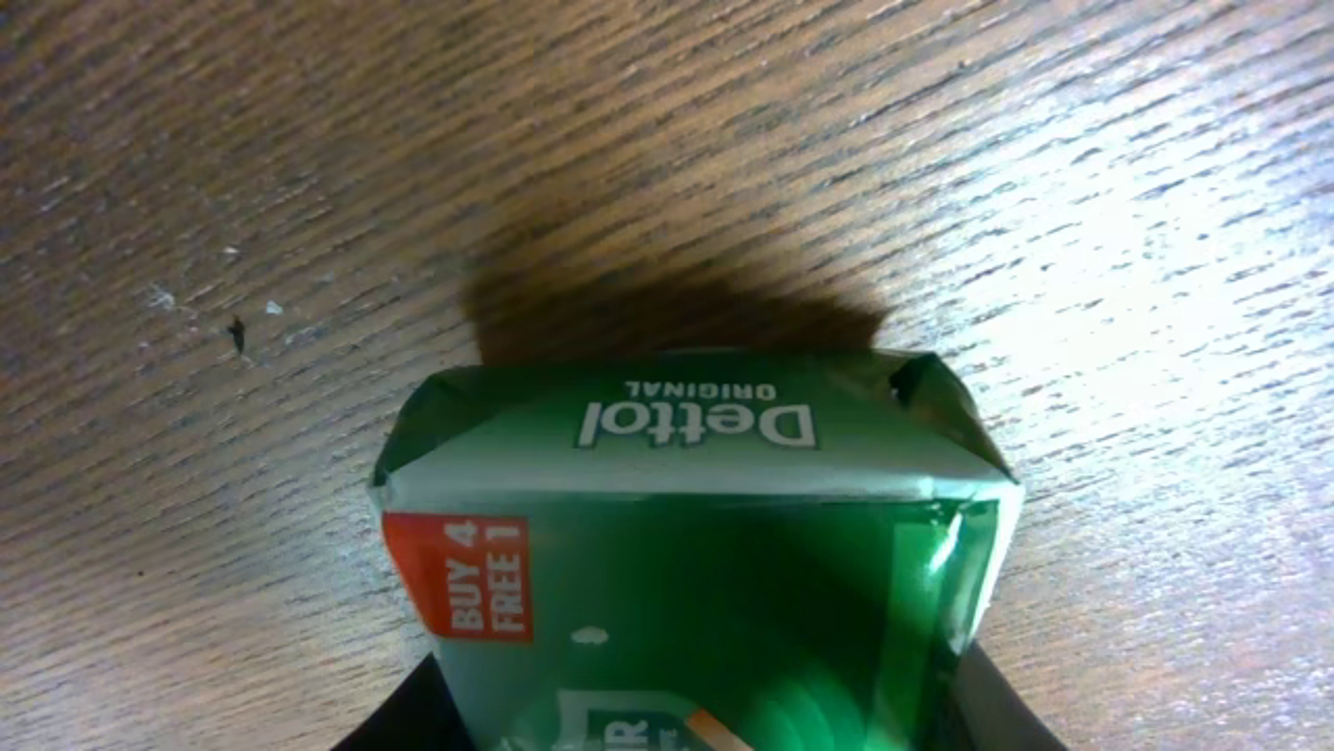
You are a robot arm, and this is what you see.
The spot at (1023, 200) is 0.0 inches above the table.
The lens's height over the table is 2.7 inches.
